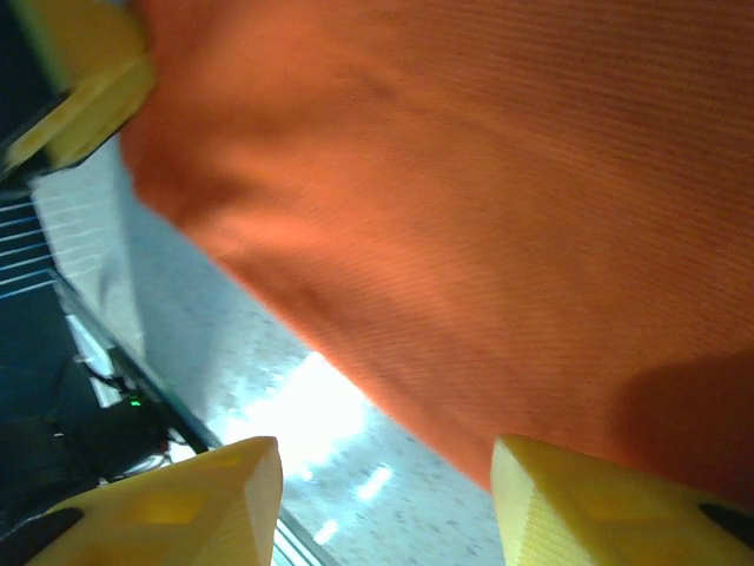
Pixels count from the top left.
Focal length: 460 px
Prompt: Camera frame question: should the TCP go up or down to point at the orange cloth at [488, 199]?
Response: Up.

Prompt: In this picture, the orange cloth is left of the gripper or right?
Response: Right.

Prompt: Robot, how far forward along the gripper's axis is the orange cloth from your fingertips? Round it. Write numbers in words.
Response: Four centimetres.

